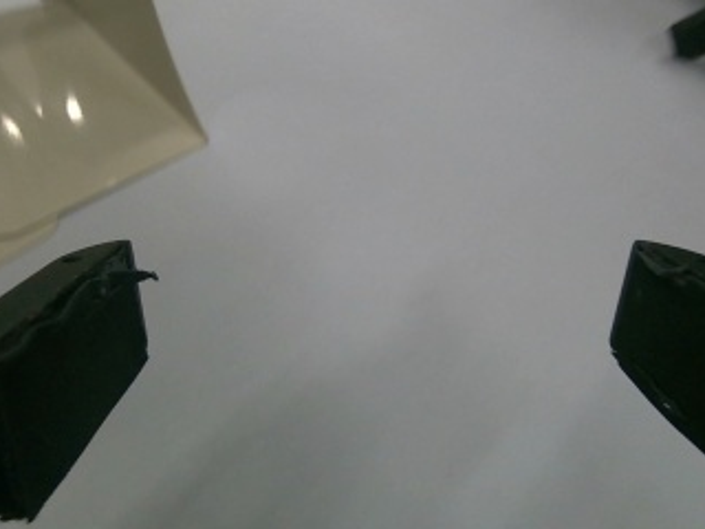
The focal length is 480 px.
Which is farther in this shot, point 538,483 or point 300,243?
point 300,243

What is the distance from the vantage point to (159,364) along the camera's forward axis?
0.14 metres

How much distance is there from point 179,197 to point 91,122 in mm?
56

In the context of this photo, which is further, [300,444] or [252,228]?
[252,228]

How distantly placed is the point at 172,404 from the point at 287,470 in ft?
0.13

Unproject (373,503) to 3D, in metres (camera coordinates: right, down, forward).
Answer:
(0.006, 0.065, 0.129)

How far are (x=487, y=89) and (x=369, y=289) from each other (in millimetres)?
132

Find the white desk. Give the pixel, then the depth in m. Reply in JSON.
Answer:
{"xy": [410, 199], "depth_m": 0.189}

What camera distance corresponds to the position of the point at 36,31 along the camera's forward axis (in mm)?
224

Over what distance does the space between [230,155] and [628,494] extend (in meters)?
0.18

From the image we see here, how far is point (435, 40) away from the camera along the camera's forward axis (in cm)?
25.3

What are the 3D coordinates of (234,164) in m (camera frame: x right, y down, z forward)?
(-0.047, -0.040, 0.191)

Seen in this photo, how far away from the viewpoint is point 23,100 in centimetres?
19.8

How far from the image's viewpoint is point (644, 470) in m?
0.14

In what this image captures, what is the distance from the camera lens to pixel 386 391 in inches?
5.74

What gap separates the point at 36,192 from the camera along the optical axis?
172 millimetres

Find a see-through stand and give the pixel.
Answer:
[25, 122]

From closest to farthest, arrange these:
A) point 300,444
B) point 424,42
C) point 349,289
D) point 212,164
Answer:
point 300,444, point 349,289, point 212,164, point 424,42

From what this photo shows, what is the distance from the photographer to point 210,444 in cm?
13.3
